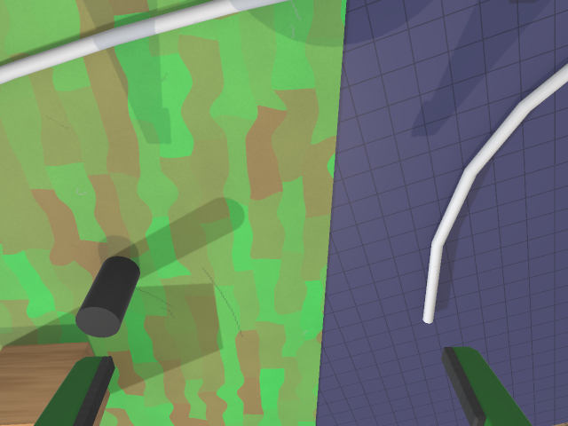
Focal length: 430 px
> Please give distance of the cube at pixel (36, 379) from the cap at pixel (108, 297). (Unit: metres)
0.065 metres
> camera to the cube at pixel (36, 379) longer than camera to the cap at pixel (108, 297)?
yes
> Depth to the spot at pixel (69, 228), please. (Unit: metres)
0.164 metres
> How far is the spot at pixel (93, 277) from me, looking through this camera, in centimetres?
17.8 centimetres
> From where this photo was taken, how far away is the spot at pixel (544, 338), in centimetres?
20.9 centimetres
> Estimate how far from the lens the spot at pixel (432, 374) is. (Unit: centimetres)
22.1 centimetres
